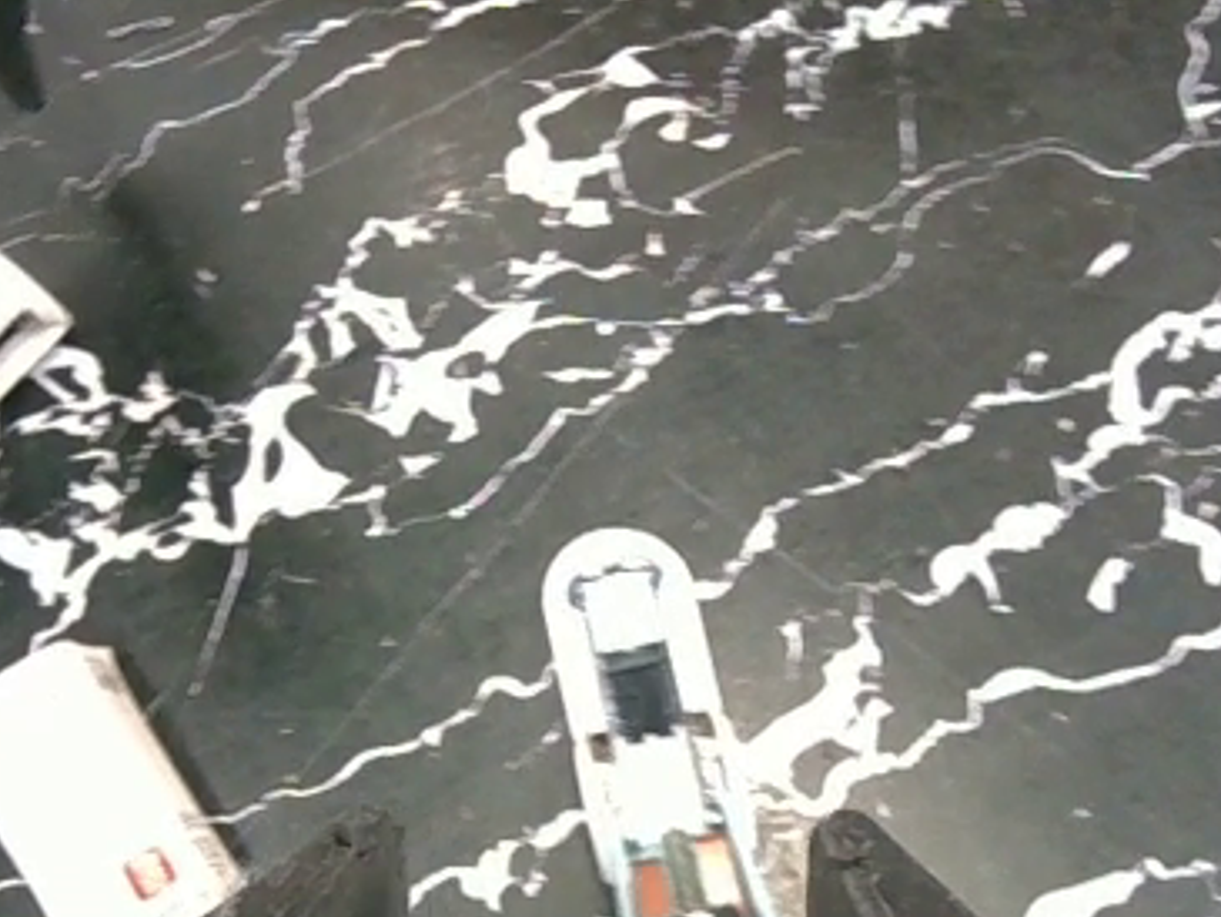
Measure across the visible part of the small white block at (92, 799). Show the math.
Real size ≈ 3.2 cm
Edges: (5, 852), (168, 754)
Apparent size = √((168 − 5)² + (852 − 754)²) = 190 px
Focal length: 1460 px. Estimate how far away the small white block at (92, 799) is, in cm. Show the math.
Depth = focal length × real size ÷ apparent size = 1460 × 3.2 ÷ 190 = 24.6 cm
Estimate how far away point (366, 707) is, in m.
0.279
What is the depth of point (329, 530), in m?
0.286
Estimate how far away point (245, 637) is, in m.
0.282
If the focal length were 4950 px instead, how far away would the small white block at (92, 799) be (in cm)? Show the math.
Depth = focal length × real size ÷ apparent size = 4950 × 3.2 ÷ 190 = 83.4 cm
